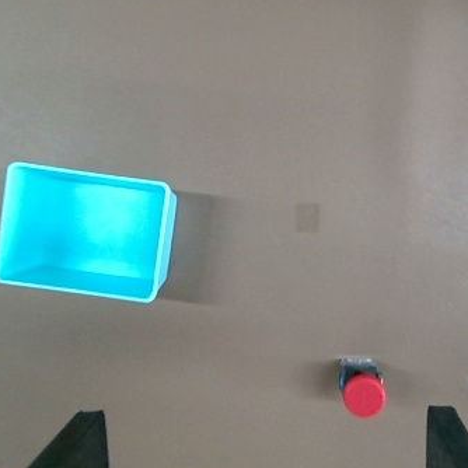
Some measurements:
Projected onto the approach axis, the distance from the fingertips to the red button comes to 31.5 cm.
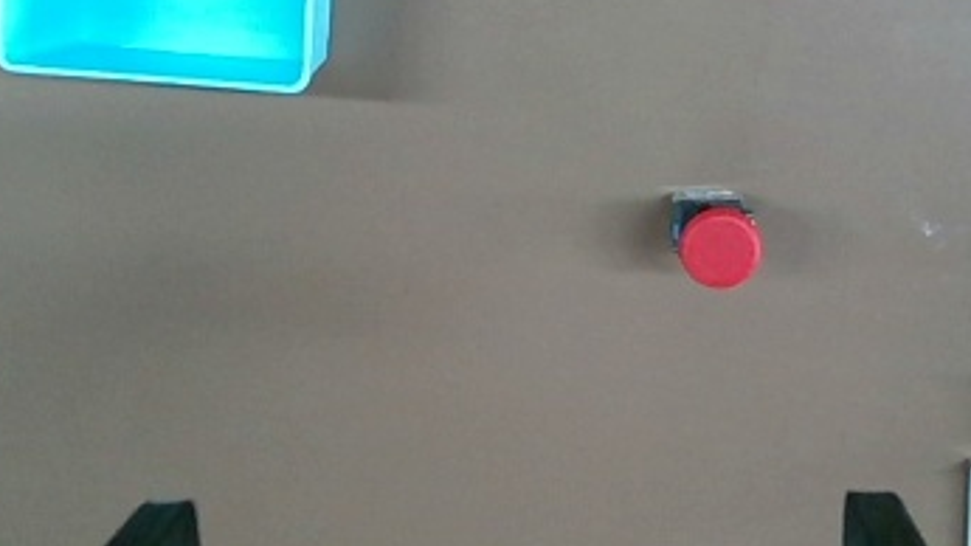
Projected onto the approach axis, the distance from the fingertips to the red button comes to 35.2 cm.
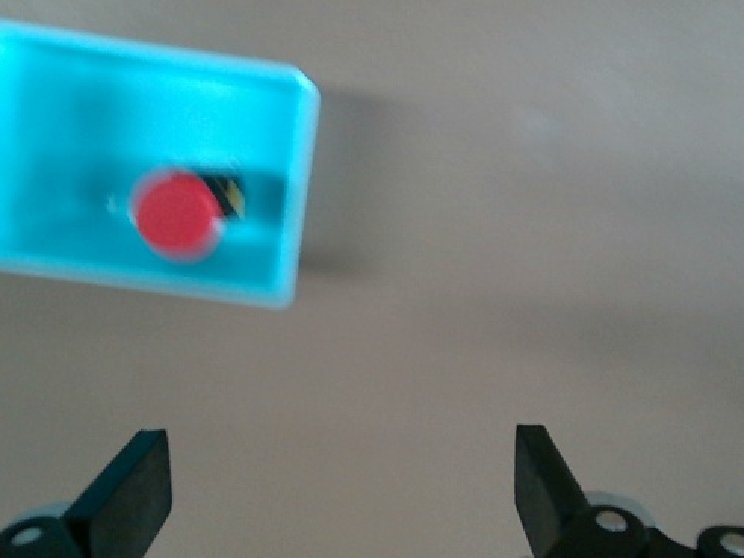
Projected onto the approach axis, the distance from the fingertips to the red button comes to 9.8 cm.
